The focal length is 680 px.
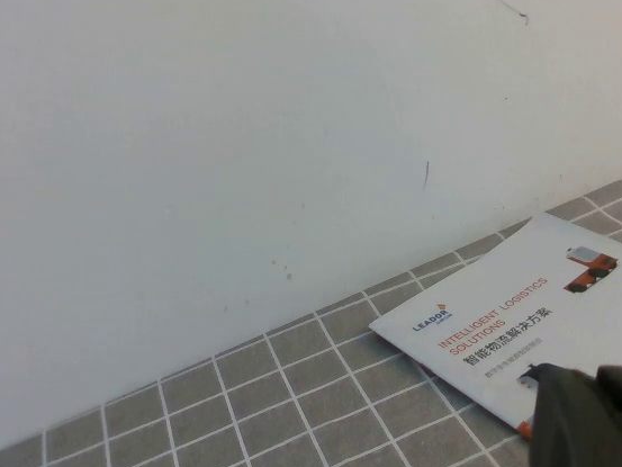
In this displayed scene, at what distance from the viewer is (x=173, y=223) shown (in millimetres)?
534

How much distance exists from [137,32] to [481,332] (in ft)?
1.117

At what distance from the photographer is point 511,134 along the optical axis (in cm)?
62.1

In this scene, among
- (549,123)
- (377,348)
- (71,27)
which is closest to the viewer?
(71,27)

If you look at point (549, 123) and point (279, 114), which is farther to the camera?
point (549, 123)

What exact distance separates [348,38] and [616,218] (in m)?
0.315

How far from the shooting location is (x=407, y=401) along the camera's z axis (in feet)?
1.651

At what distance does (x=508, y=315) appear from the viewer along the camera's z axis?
55.3 centimetres

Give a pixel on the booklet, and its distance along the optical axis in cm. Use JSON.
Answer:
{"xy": [526, 328], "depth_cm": 53.4}

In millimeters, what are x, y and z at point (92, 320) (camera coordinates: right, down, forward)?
(-174, 69, 546)

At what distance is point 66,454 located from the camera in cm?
54.3

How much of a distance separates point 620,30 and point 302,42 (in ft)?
1.000

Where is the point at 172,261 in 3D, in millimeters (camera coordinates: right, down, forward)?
(-112, 23, 549)

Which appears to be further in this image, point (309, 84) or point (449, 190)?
point (449, 190)

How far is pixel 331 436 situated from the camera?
49.2cm

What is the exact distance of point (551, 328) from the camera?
527 mm

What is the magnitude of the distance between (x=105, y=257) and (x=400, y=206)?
10.16 inches

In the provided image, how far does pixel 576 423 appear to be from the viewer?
90 millimetres
